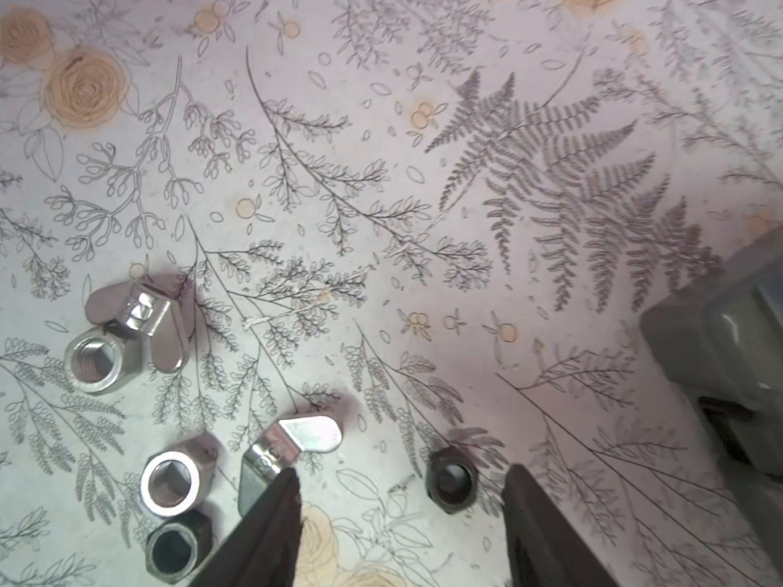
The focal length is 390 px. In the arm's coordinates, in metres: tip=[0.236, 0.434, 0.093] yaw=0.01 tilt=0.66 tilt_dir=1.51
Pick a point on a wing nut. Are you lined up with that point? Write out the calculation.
Wing nut: at (289, 447)
Spot straight below the gripper: (389, 429)
Gap right in the picture ≈ -0.041 m
Gap up in the picture ≈ -0.003 m
Picture right, in the arm's axes = (cos(yaw), sin(yaw)) = (cos(0.01), sin(0.01)) = (1.000, 0.010)
Picture up, in the arm's axes = (-sin(yaw), cos(yaw)) = (-0.010, 1.000)
Move = gap right * picture right + gap up * picture up = -0.041 * (1.000, 0.010) + (-0.003) * (-0.010, 1.000) = (-0.041, -0.003) m
New position = tip + move = (0.236, 0.434) + (-0.041, -0.003) = (0.195, 0.431) m
Distance to move = sqrt((-0.041)^2 + (-0.003)^2) = 0.041 m
Lined up (within 0.02 m)? 0.041 >= 0.02, so no
